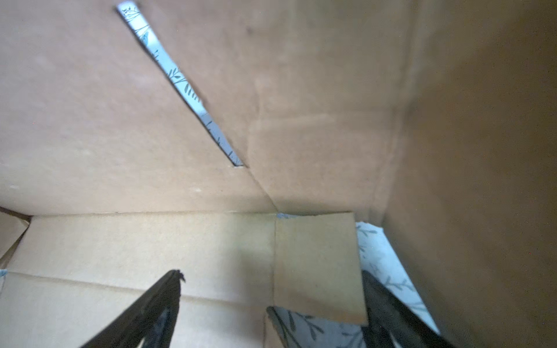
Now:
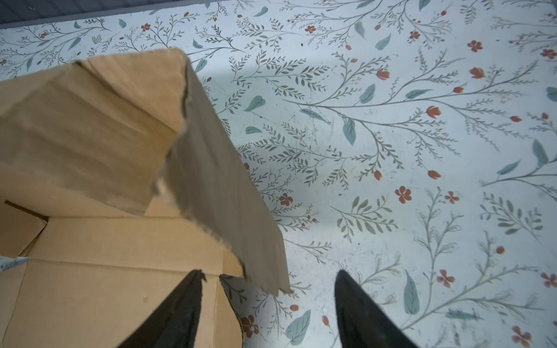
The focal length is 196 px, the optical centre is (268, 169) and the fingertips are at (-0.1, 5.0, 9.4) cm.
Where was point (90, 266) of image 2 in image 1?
[76, 285]
